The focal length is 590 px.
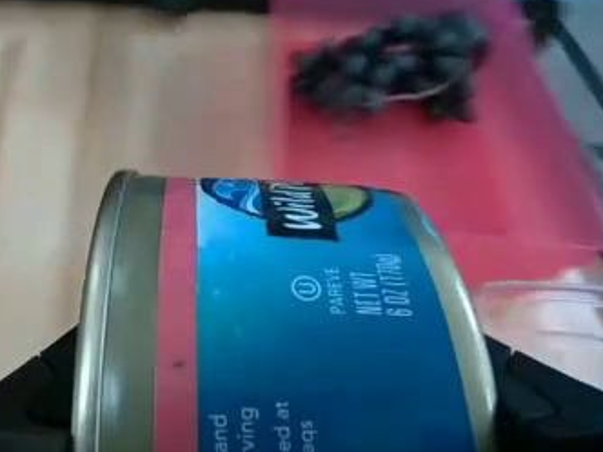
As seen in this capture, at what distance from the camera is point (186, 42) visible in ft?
1.570

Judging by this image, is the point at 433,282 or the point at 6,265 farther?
the point at 6,265

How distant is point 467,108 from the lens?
45.9cm

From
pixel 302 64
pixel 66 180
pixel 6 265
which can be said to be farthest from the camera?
pixel 302 64

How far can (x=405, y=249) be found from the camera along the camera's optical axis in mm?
71

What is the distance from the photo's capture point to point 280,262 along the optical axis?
65mm

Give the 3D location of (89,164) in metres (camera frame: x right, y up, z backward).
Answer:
(-0.143, 0.042, -0.384)

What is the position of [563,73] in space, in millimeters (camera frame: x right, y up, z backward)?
(861, 510, -2093)

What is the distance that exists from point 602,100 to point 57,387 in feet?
7.366

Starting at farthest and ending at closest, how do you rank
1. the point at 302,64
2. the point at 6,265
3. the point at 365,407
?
the point at 302,64
the point at 6,265
the point at 365,407

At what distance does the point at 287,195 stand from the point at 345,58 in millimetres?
373

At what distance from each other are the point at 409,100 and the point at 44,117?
0.918ft

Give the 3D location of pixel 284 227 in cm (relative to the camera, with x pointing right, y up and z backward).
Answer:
(-0.2, 0.0, -6.9)

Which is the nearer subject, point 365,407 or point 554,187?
point 365,407

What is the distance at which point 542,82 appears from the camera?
1.403 feet

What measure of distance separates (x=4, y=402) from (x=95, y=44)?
1.479ft

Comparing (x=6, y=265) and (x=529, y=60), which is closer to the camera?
(x=6, y=265)

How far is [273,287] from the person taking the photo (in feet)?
0.204

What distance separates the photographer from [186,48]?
47.5cm

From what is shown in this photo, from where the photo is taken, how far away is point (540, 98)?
42.8cm

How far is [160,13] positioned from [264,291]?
48.9 cm

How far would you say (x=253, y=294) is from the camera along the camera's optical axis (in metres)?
0.061

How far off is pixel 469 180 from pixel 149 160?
0.230 meters
